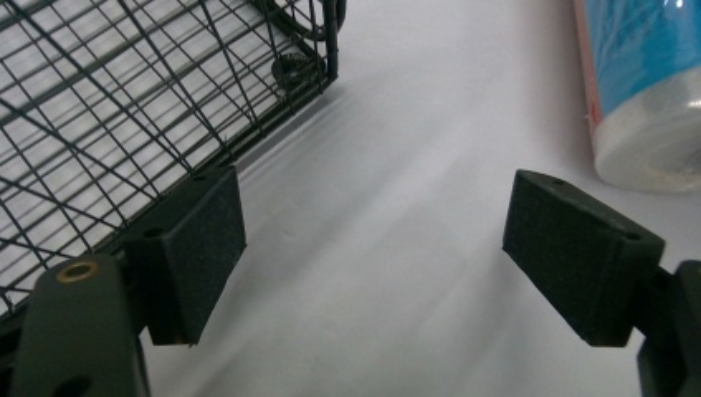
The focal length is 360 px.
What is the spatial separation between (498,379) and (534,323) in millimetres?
20

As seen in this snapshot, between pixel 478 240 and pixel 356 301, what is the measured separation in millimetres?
43

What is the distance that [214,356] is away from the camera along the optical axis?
0.102 metres

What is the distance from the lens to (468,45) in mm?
138

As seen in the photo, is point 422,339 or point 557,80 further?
point 557,80

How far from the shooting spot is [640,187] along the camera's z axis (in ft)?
0.382

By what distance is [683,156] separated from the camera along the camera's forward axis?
98 mm

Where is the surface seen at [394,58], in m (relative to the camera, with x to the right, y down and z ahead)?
(0.016, -0.053, 0.135)

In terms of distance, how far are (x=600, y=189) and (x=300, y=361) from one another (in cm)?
11.2

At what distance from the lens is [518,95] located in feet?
0.428

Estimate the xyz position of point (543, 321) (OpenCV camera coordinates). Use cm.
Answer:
(5.9, 3.7, 10.8)

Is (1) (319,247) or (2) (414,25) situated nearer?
(1) (319,247)

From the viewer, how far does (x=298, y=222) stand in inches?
4.45

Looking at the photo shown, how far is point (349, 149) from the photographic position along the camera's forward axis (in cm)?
12.2

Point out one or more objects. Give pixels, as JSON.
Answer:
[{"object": "basket mesh", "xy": [124, 106]}]

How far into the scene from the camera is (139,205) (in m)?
0.125

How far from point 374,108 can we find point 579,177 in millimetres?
74

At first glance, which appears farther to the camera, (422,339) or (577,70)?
(577,70)
